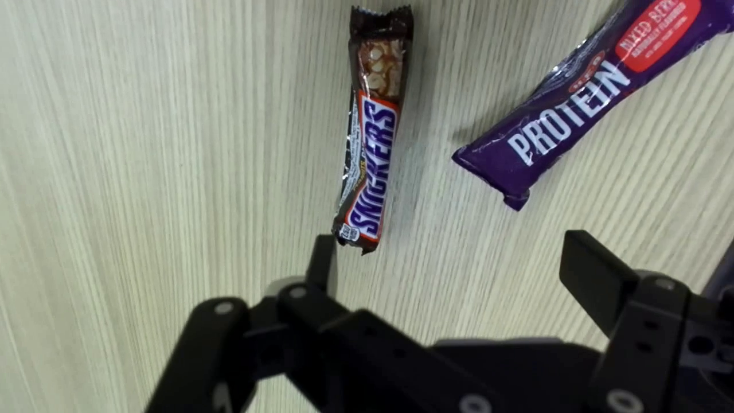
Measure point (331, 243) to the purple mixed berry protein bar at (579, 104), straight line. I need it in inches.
My estimate is 5.2 inches.
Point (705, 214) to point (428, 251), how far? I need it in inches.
They're about 6.3 inches apart.
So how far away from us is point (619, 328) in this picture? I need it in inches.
Maybe 3.5 inches.
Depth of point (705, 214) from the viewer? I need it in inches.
About 9.4 inches from the camera.
